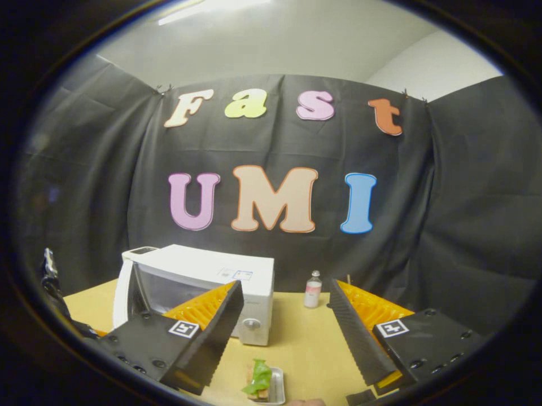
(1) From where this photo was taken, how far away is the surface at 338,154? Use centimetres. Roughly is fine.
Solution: 79 centimetres.
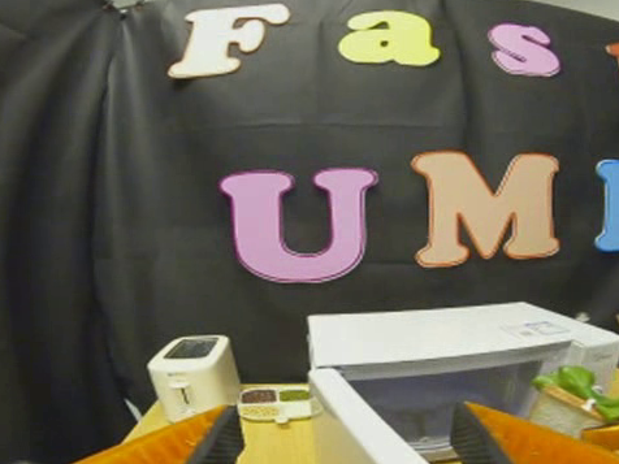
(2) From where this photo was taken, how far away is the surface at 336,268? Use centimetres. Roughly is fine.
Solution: 80 centimetres.
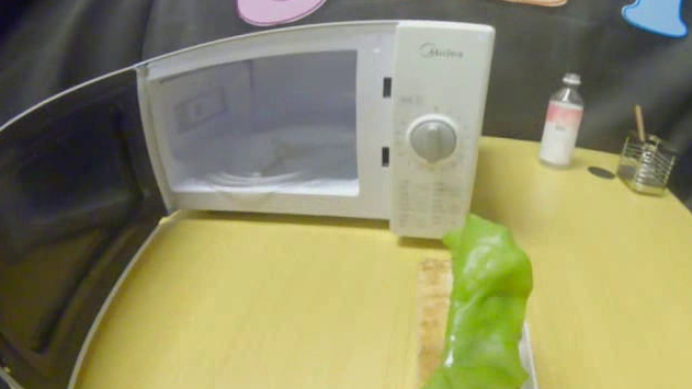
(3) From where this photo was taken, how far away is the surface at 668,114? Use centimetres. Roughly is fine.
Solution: 53 centimetres.
